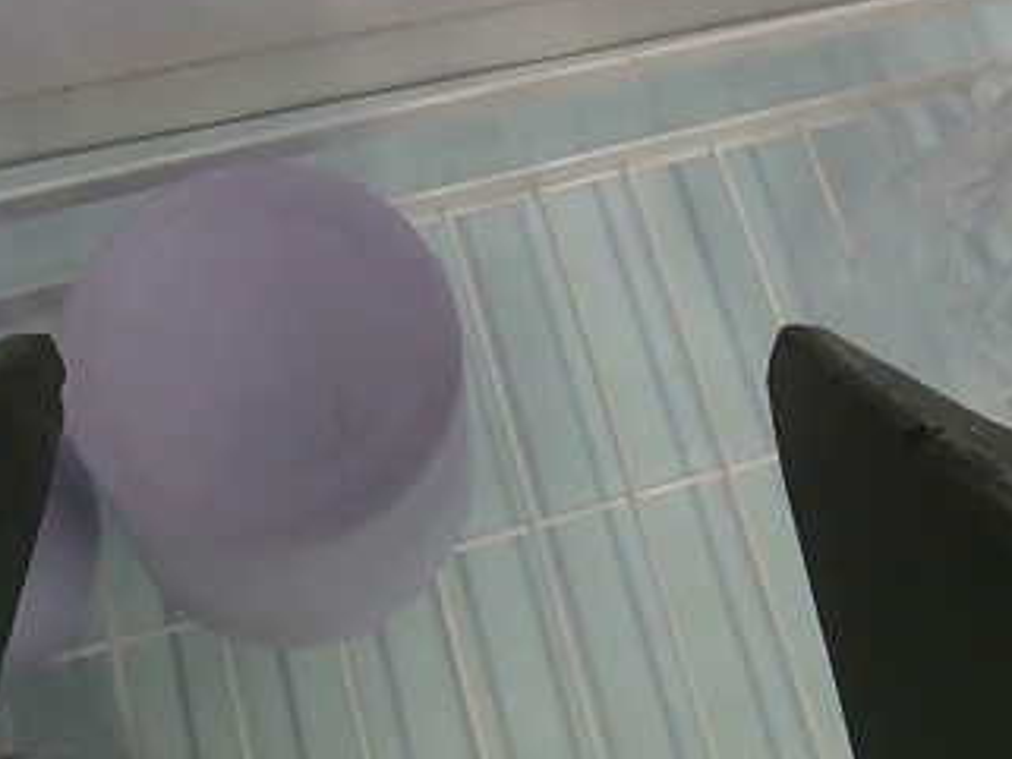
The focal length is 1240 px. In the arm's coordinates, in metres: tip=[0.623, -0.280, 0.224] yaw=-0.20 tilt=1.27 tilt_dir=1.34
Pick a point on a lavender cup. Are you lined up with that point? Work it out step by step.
Lavender cup: pixel (266, 429)
Spot straight below the gripper: (397, 429)
Gap right in the picture ≈ -0.019 m
Gap up in the picture ≈ -0.001 m
Picture right, in the arm's axes = (cos(yaw), sin(yaw)) = (cos(-0.20), sin(-0.20)) = (0.980, -0.199)
Picture up, in the arm's axes = (-sin(yaw), cos(yaw)) = (0.199, 0.980)
Move = gap right · picture right + gap up · picture up = -0.019 · (0.980, -0.199) + (-0.001) · (0.199, 0.980) = (-0.019, 0.003) m
Goal = tip + move = (0.623, -0.280) + (-0.019, 0.003) = (0.604, -0.277) m
Distance to move = √((-0.019)² + 0.003²) = 0.019 m
Lined up (within 0.02 m)? 0.019 < 0.02, so yes
